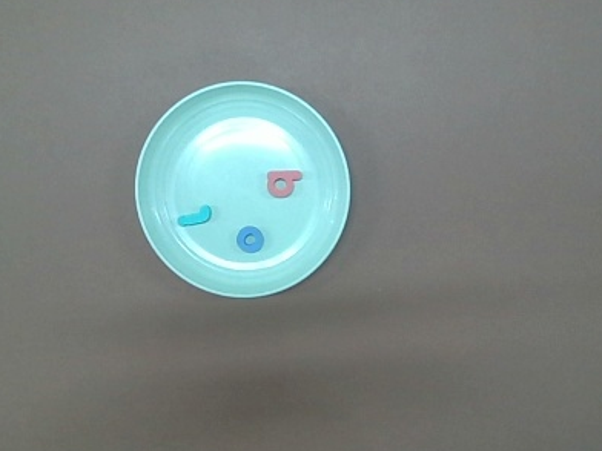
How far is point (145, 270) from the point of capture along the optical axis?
1.892 feet

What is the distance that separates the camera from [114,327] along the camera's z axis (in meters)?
0.582

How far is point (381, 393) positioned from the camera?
59.1 cm

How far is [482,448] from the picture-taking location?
0.598 metres

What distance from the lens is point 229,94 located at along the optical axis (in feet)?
1.796

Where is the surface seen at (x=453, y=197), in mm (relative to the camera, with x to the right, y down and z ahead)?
(145, -26, 574)

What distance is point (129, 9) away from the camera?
553 millimetres

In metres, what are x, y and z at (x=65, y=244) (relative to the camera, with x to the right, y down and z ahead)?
(-0.230, 0.019, 0.573)

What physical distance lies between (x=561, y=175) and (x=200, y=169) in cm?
34.3

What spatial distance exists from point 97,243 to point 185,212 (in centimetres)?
9.3

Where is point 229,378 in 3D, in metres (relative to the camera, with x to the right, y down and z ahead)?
(-0.072, 0.153, 0.588)

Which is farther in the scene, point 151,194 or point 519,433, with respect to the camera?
point 519,433

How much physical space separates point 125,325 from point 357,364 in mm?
234

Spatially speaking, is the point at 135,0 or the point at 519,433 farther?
the point at 519,433

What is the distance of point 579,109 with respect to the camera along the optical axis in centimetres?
56.8

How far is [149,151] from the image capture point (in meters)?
0.545

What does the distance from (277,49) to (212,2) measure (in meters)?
0.073

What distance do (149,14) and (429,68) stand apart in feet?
0.863

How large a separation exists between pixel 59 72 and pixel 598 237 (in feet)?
1.761

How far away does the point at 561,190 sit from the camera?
575mm
